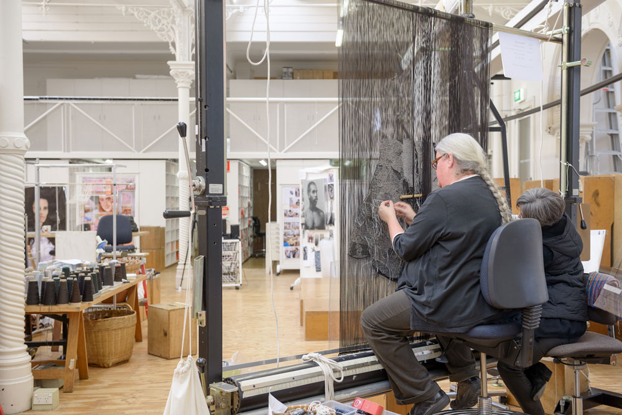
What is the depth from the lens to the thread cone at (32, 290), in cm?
343.8
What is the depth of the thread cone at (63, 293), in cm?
343.0
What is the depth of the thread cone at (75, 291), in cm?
348.4
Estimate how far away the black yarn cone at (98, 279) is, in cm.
399.8
